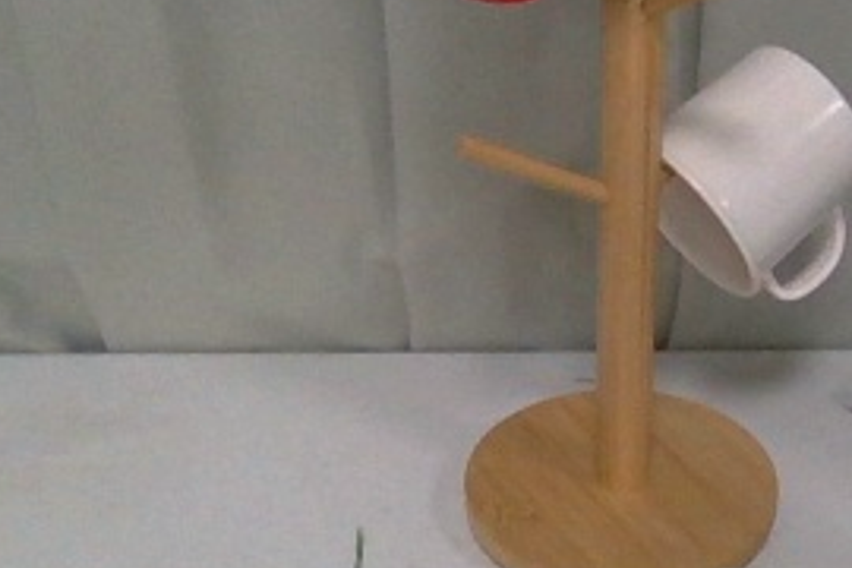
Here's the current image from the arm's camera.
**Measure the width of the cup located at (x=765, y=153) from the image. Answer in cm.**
approx. 8.7 cm

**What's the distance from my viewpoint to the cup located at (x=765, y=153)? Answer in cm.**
approx. 44.2 cm

